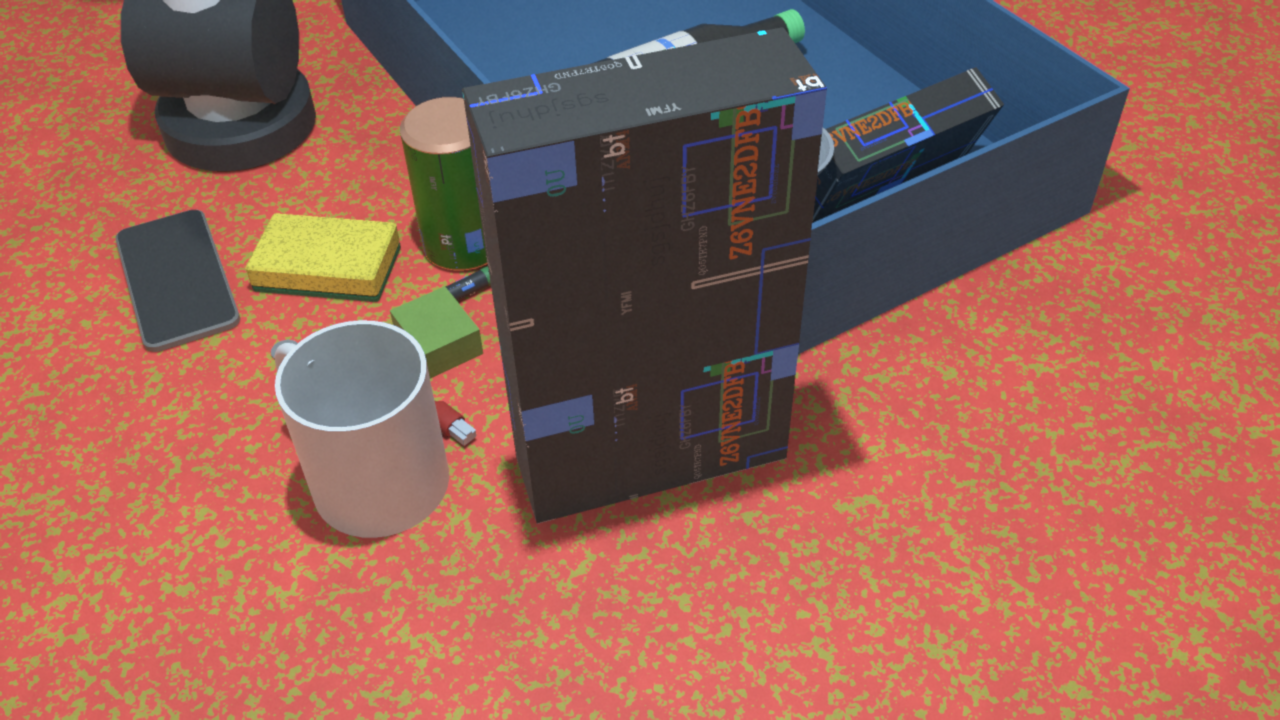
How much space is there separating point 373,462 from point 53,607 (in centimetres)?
22.4

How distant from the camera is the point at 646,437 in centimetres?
77.2

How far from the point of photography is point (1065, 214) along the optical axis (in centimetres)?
98.2

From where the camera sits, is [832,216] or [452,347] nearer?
[832,216]

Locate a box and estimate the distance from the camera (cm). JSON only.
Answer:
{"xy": [904, 140], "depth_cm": 92.7}

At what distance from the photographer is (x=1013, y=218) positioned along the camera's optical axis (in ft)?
3.094

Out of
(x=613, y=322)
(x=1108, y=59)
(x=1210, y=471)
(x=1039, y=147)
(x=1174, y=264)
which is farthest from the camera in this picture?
(x=1108, y=59)

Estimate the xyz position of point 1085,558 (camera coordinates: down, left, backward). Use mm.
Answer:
(125, -280, -776)

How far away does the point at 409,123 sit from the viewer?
89.8 cm

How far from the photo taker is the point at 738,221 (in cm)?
66.4

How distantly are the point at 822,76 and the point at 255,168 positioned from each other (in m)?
0.513

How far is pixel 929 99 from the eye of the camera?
0.947 metres

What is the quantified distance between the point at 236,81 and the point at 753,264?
0.530 m

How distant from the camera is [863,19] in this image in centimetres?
115.0

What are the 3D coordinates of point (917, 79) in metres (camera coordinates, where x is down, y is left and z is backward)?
(-0.254, -0.251, -1.117)

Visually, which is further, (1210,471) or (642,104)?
(1210,471)

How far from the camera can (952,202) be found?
34.77 inches

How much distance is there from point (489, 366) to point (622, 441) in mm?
170
